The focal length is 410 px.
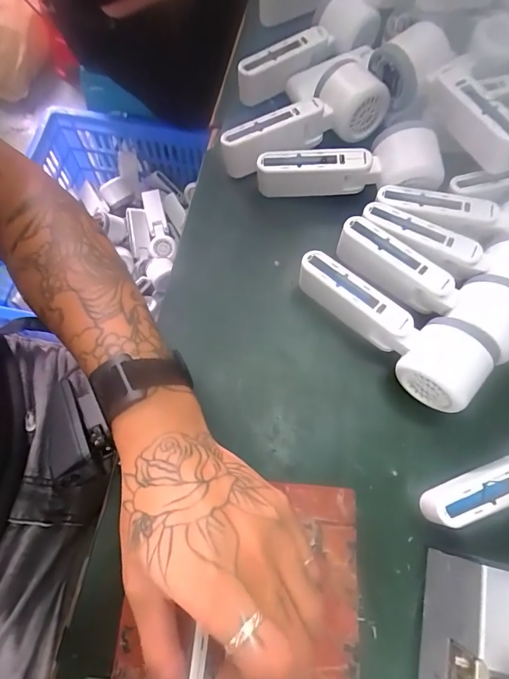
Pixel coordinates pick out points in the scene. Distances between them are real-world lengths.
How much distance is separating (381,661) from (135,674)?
0.16m

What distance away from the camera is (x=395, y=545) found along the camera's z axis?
0.997ft

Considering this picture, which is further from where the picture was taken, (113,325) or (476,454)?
(476,454)

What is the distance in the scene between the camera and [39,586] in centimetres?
40.6

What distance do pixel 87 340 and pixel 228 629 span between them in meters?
0.19

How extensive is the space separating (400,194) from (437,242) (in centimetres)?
5.7

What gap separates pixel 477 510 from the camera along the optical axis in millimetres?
277

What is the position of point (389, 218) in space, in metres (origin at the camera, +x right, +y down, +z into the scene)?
(0.115, -0.103, 0.349)

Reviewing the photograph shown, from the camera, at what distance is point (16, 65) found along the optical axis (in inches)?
48.91

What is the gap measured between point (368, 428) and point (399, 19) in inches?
15.08

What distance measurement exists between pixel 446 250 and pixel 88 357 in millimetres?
288

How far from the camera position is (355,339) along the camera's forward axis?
356mm

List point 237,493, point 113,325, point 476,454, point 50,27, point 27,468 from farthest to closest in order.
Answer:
1. point 50,27
2. point 27,468
3. point 476,454
4. point 113,325
5. point 237,493

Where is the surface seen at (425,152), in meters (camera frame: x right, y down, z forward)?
(0.144, -0.158, 0.345)

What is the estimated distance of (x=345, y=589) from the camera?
0.850ft

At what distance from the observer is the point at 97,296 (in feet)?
0.95

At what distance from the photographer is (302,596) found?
8.20 inches

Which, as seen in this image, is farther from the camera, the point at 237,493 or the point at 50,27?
the point at 50,27

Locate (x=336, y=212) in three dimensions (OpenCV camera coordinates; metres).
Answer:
(0.081, -0.125, 0.405)

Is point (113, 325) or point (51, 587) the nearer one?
point (113, 325)

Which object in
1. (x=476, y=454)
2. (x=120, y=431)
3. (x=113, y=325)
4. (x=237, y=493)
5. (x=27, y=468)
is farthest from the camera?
(x=27, y=468)

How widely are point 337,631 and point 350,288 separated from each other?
234 millimetres

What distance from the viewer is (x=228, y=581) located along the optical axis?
0.619 ft
